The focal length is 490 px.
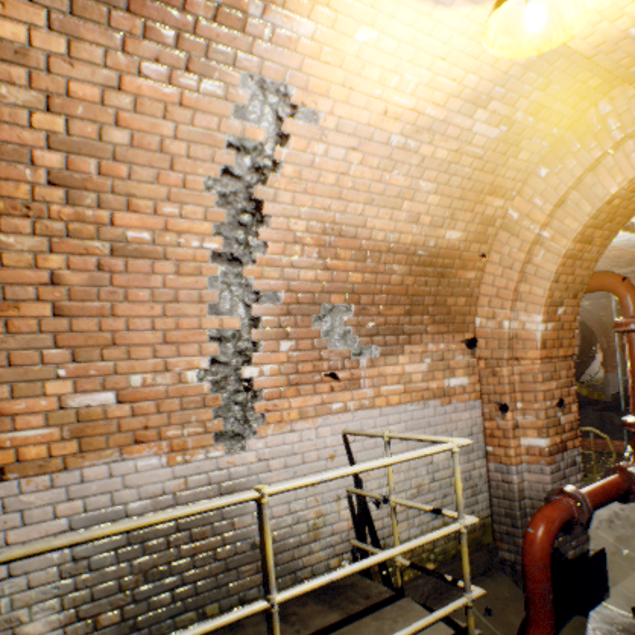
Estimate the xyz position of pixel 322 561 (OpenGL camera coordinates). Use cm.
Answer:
(5, -203, -386)

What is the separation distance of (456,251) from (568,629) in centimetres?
369

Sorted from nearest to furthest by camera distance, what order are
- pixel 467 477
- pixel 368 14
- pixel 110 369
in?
1. pixel 368 14
2. pixel 110 369
3. pixel 467 477

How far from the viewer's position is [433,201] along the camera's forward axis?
4266 millimetres

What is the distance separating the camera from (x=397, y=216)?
416 centimetres

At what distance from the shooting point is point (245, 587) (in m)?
3.50

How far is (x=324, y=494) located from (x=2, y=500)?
2183 millimetres

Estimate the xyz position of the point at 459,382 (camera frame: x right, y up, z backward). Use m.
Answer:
(1.51, -0.69, -4.96)

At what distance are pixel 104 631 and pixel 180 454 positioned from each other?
1150mm

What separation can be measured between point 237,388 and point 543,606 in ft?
9.11

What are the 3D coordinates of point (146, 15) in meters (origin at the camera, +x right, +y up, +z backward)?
(-0.81, 1.44, -2.63)

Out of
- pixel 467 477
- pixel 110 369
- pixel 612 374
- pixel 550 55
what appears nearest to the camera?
pixel 110 369

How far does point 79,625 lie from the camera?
295 centimetres

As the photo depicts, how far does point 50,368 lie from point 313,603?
2456 millimetres

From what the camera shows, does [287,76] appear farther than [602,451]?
No

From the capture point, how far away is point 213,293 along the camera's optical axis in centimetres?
355

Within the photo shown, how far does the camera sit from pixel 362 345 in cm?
430

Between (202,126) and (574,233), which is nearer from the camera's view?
(202,126)

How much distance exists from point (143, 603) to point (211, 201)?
2.67 metres

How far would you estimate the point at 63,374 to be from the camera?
3083 millimetres

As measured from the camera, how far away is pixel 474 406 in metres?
5.06

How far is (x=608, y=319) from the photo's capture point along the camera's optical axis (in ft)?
57.9

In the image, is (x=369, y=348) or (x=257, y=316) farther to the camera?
(x=369, y=348)
